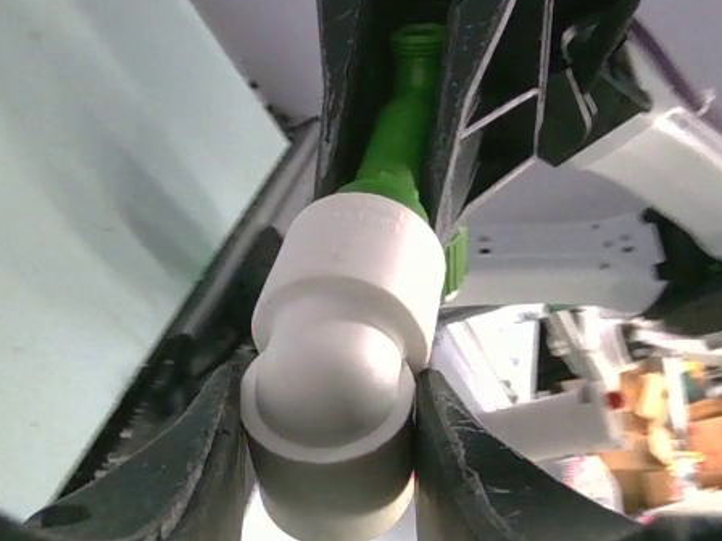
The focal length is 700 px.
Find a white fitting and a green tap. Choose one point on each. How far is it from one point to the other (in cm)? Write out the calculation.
White fitting: pixel (344, 321), depth ~ 12.7 cm
Green tap: pixel (395, 152), depth ~ 18.3 cm
Gap across the image ~ 4.5 cm
Depth gap = 18.3 - 12.7 = 5.6 cm
Total distance = sqrt(gap across the image**2 + depth gap**2) = sqrt(4.5**2 + 5.6**2) = 7.2 cm
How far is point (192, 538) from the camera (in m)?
0.08
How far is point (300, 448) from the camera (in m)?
0.12
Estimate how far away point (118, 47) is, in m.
0.56
